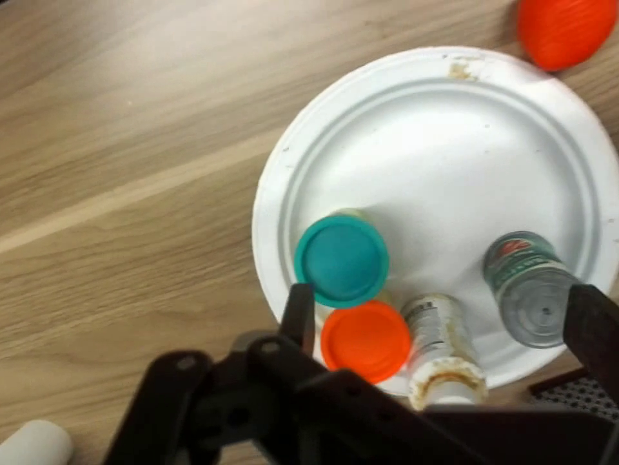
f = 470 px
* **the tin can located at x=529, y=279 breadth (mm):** 39
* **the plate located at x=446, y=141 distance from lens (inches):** 11.0
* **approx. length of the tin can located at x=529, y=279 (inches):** 2.8
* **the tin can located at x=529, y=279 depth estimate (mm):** 238
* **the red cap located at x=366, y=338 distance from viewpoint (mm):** 268
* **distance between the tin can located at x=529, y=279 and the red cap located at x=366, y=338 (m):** 0.094
